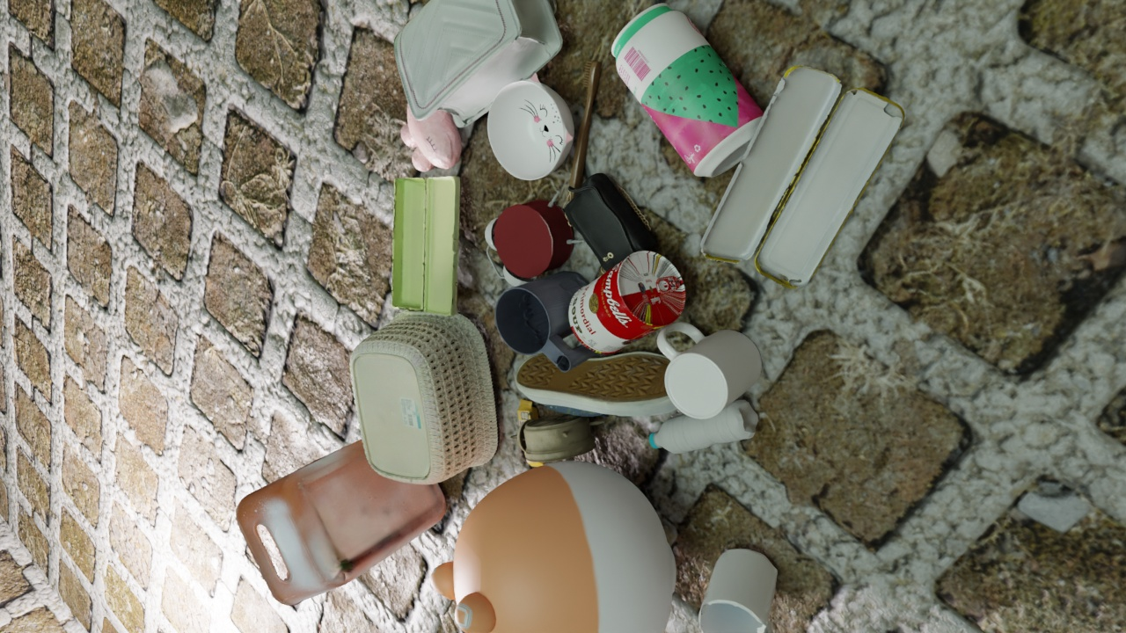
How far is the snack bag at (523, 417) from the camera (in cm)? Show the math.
Edge pixels: (527, 399), (530, 466)
True span ≈ 9.3 cm
Span in the image = sqrt((530 - 527)^2 + (466 - 399)^2) = 67 px
Focal length ≈ 810 px
Distance = focal length * true span / span in the image = 810 * 9.3 / 67 = 112.4 cm
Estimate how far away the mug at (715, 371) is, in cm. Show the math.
Edge pixels: (665, 371), (762, 370)
True span ≈ 10.6 cm
Span in the image = sqrt((762 - 665)^2 + (371 - 370)^2) = 97 px
Distance = focal length * true span / span in the image = 810 * 10.6 / 97 = 88.5 cm
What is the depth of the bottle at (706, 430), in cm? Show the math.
Edge pixels: (649, 443), (757, 416)
True span ≈ 13.0 cm
Span in the image = sqrt((757 - 649)^2 + (443 - 416)^2) = 111 px
Distance = focal length * true span / span in the image = 810 * 13.0 / 111 = 94.9 cm
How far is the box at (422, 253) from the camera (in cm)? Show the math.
Edge pixels: (427, 178), (424, 311)
True span ≈ 18.3 cm
Span in the image = sqrt((427 - 424)^2 + (311 - 178)^2) = 133 px
Distance = focal length * true span / span in the image = 810 * 18.3 / 133 = 111.5 cm
